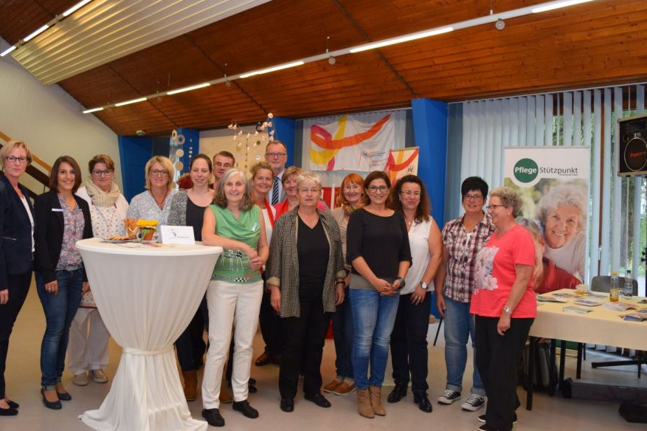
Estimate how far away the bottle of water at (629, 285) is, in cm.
485.5
